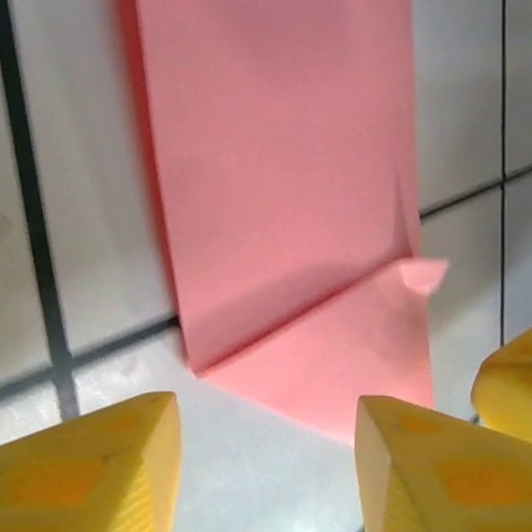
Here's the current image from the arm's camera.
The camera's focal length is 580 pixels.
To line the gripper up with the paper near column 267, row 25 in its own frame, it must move 0.050 metres up.
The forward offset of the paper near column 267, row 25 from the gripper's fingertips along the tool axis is 0.077 metres.
